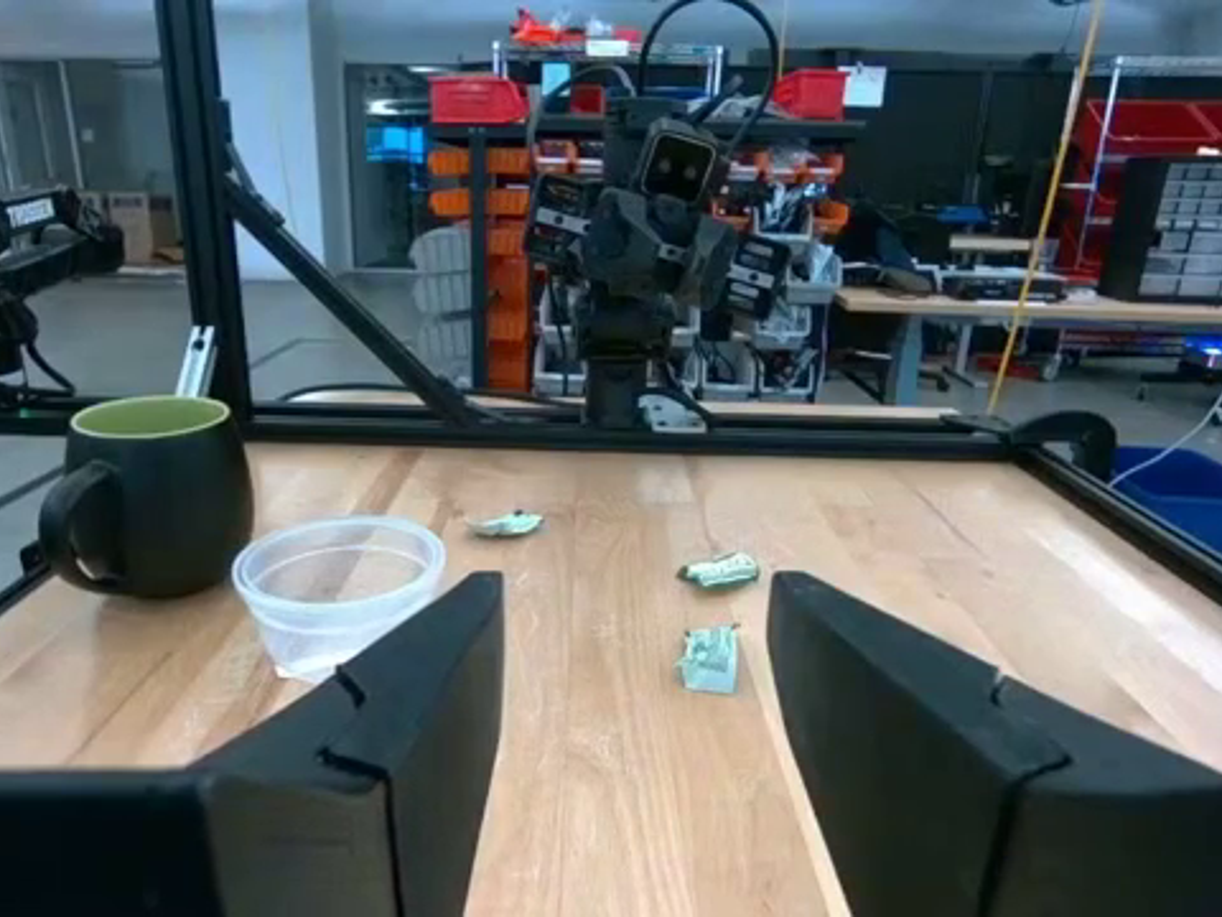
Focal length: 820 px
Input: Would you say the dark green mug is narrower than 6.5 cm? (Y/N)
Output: N
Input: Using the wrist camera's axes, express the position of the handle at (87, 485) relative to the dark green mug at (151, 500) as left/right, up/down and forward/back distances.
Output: 2.2 cm to the left, then 0.9 cm up, then 2.2 cm back
